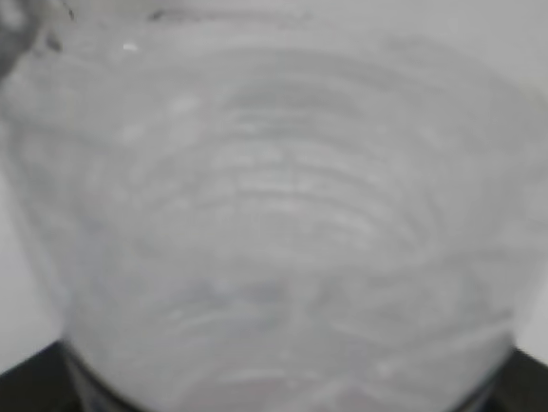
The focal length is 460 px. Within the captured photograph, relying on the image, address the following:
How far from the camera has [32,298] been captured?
328 mm

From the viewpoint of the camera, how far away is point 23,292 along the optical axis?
330 mm

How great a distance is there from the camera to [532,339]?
12.54 inches

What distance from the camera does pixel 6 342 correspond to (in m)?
0.299
